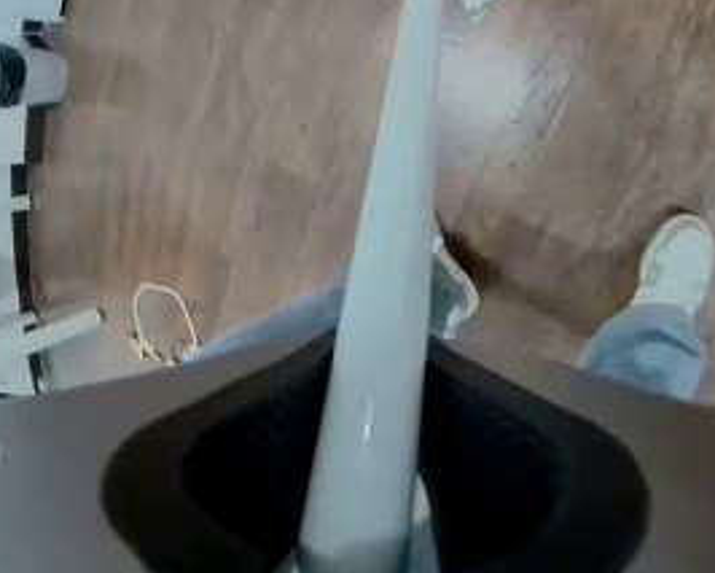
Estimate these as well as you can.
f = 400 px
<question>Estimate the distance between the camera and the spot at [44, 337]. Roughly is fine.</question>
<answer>149 centimeters</answer>
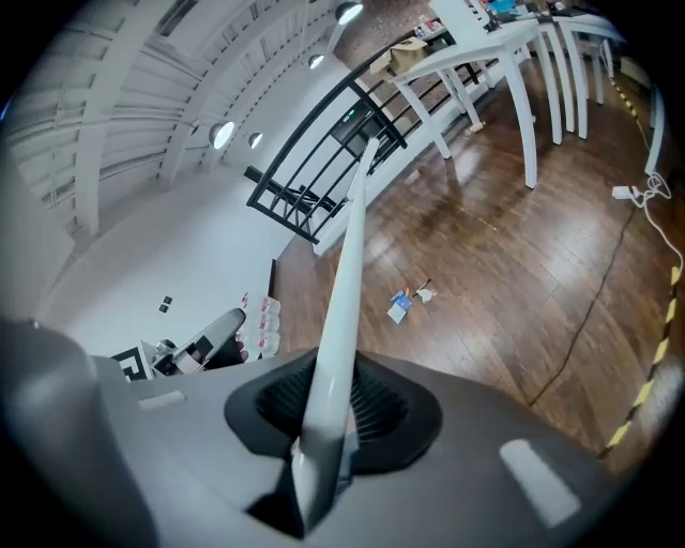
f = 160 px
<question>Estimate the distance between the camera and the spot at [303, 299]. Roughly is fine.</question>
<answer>179 centimeters</answer>
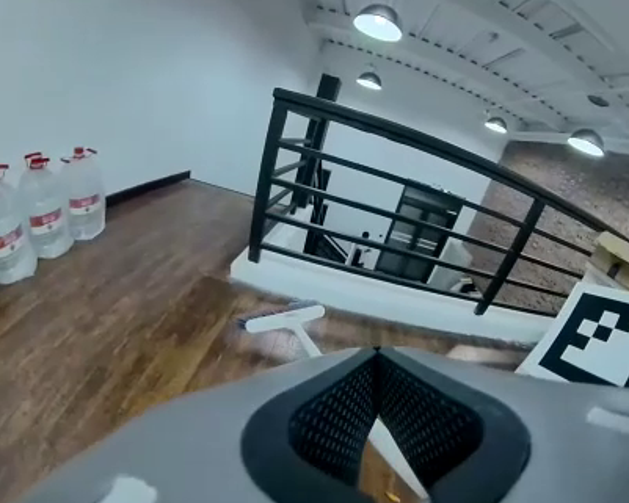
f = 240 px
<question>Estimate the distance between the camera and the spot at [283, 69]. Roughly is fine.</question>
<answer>347 centimeters</answer>
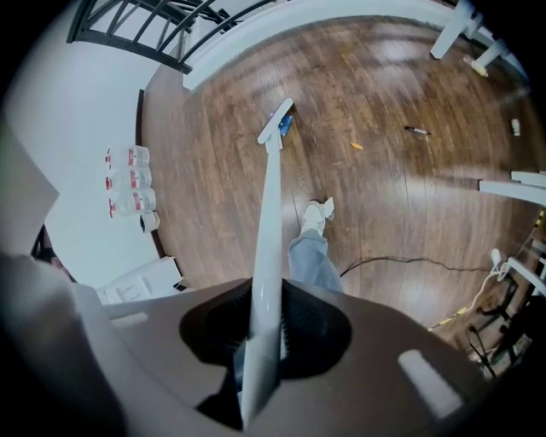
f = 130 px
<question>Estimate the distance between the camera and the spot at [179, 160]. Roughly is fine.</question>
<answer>87 centimeters</answer>
